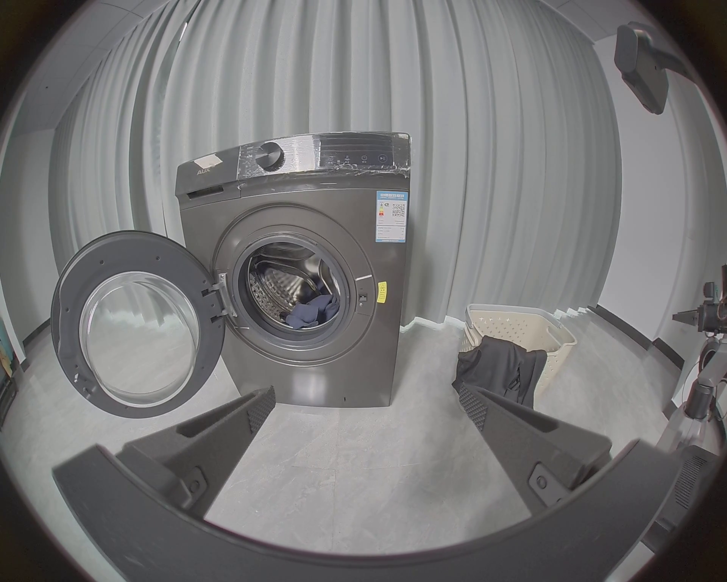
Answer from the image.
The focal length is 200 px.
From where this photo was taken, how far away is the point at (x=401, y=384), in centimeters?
I'd estimate 77.9 cm.

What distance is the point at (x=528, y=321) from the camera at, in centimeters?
I'd say 66.2 cm.

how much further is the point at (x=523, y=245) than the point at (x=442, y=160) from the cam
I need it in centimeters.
Looks like 16.1 cm.

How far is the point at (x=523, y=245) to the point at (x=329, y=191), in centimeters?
Roughly 126.3 cm.

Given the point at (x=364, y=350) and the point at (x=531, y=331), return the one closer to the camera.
That would be the point at (x=364, y=350).

